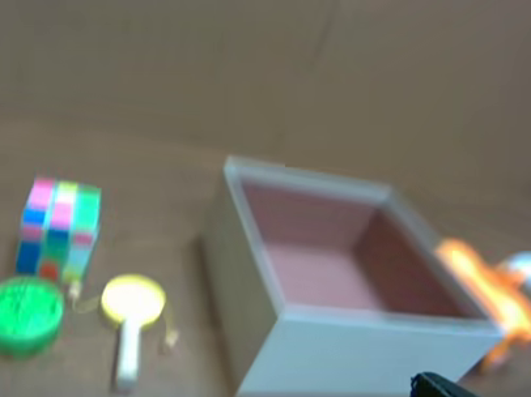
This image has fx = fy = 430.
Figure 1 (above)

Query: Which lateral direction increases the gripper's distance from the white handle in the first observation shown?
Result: right
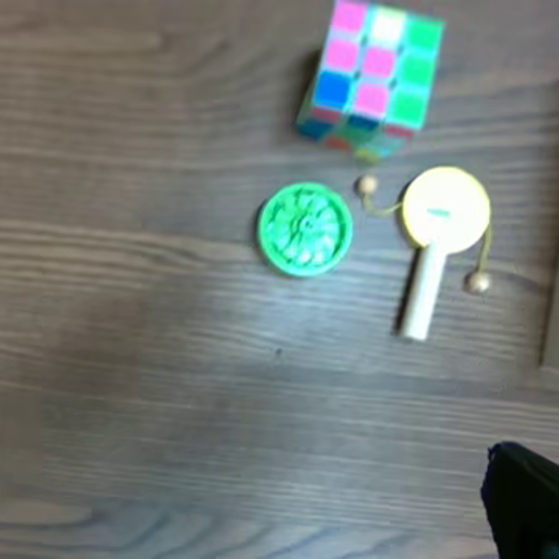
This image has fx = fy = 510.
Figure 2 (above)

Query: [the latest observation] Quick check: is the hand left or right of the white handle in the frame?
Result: left
